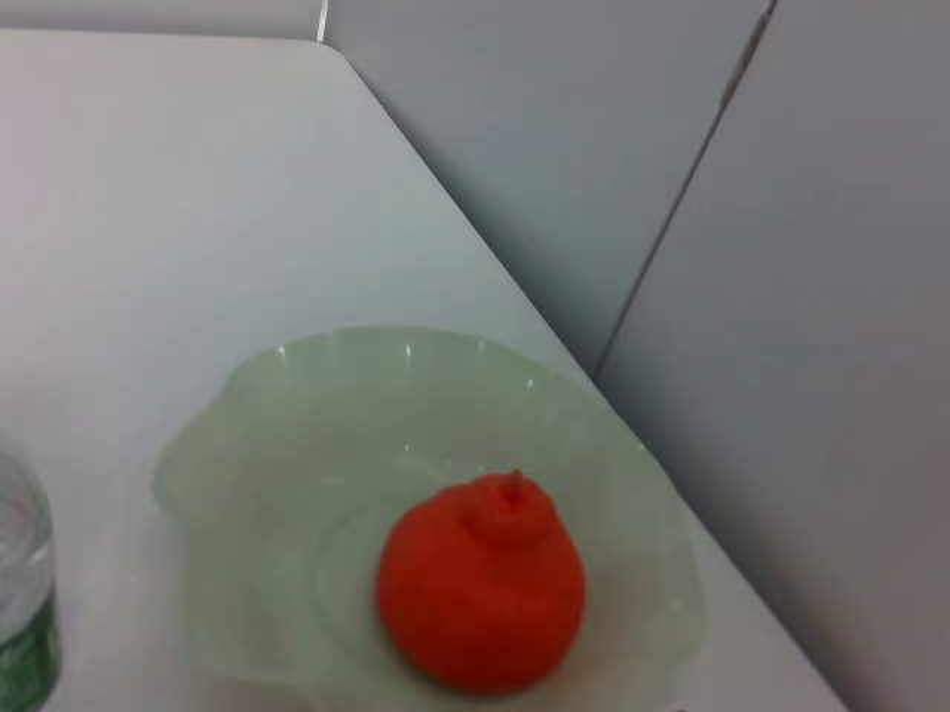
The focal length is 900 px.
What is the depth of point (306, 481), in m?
0.40
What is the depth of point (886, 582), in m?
0.42
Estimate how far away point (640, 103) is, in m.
0.50
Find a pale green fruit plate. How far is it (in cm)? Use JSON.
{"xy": [337, 429], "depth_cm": 41.5}
